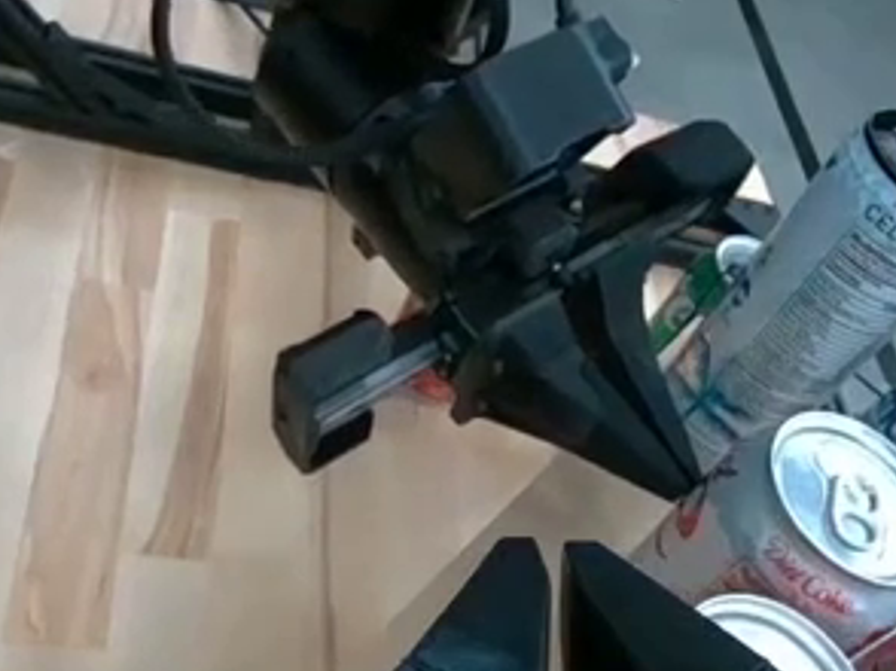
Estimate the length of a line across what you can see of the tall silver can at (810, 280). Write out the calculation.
Actual span ≈ 5.2 cm
Endpoints: (769, 238), (876, 346)
Span in pixels = √((876 − 769)² + (346 − 238)²) = 152 px
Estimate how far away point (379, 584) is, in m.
0.499
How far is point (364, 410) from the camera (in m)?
0.299
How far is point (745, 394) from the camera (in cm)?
36.9
